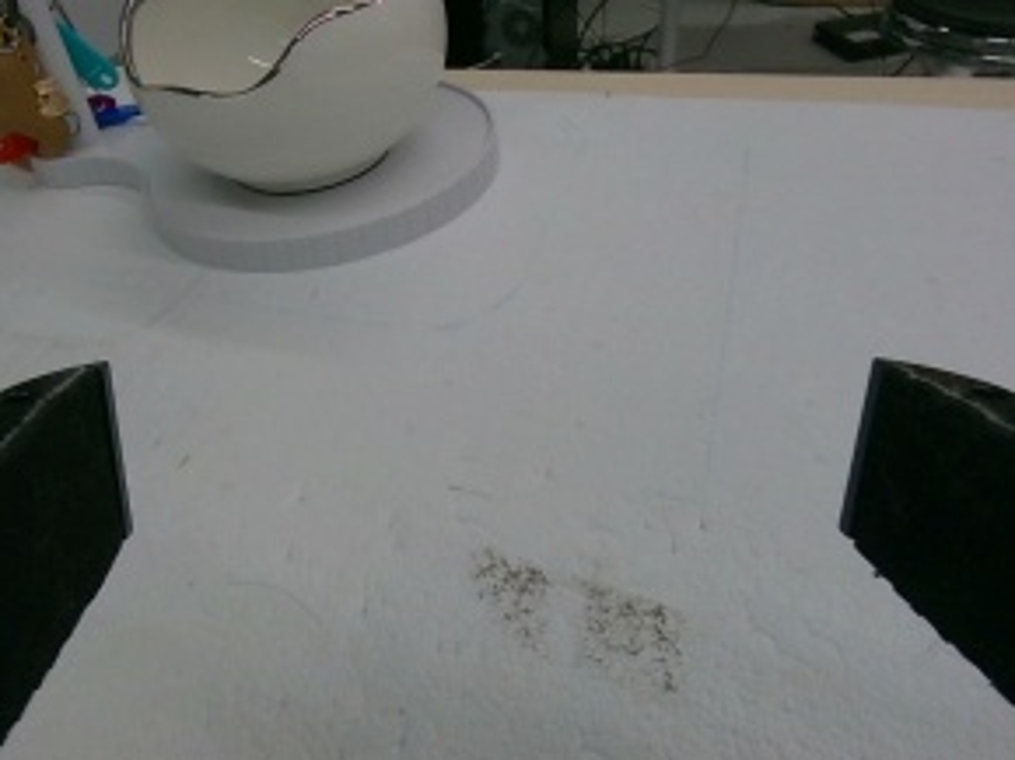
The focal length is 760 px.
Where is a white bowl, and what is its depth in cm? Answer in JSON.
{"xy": [264, 15], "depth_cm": 35.5}
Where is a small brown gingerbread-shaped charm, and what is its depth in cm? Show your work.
Location: (1, 71)
Edge pixels: (5, 51), (37, 154)
Size in pixels = √((37 - 5)² + (154 - 51)²) = 108 px
Physical size ≈ 5.3 cm
Depth = focal length · physical size / size in pixels = 760 · 5.3 / 108 = 37.3 cm
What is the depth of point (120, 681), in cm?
18.2
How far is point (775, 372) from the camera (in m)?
0.228
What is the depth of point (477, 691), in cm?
16.8
